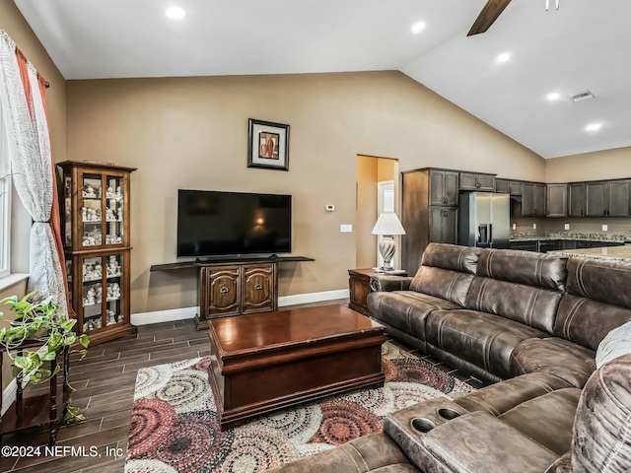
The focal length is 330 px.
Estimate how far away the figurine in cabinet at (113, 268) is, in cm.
347.9
